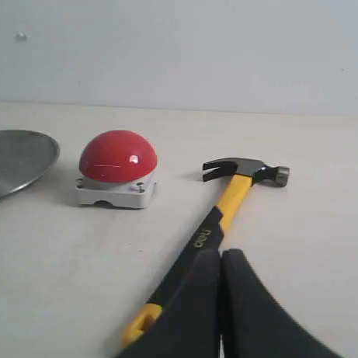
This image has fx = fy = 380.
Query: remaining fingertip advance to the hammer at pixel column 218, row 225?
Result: 24.7 centimeters
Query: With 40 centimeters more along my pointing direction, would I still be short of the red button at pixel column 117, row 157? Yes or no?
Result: no
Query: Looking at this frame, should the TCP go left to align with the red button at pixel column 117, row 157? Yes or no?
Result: yes
